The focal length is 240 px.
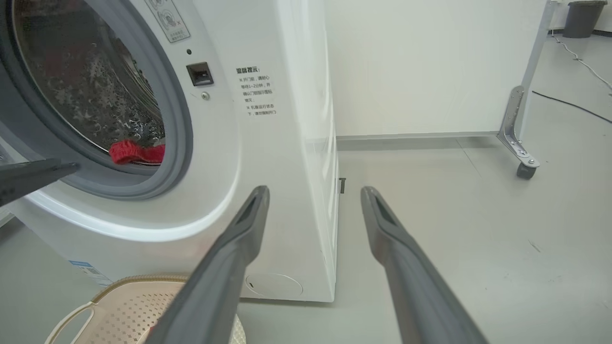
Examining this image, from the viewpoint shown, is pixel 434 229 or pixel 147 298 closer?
pixel 147 298

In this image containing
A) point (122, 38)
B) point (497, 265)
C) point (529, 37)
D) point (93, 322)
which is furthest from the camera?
point (529, 37)

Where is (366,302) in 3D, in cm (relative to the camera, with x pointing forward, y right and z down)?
(46.6, 12.4, 22.9)

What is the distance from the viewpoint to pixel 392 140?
3.082 ft

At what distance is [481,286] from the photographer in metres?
0.455

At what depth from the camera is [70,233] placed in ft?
1.331

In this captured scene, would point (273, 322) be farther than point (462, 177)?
No

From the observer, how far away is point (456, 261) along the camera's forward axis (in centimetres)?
50.5

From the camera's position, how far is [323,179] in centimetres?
36.5

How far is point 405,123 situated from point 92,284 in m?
1.028

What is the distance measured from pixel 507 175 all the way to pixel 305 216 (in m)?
0.724

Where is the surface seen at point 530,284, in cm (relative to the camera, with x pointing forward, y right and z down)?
(43.9, 44.5, 19.1)

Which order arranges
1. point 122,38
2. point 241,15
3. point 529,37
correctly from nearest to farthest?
point 241,15
point 122,38
point 529,37

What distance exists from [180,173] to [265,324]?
340 millimetres

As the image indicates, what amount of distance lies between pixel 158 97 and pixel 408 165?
760 mm

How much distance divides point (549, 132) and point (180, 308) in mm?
1233

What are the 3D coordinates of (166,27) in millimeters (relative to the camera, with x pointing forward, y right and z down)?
(203, -123, -143)

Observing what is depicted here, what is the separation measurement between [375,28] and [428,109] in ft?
0.959

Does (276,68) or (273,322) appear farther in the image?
(273,322)

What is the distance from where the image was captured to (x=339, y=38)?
65.4 cm

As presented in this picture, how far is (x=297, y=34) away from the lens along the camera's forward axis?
0.213 meters

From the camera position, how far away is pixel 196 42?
0.208m

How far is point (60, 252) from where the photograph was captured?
46.2 centimetres
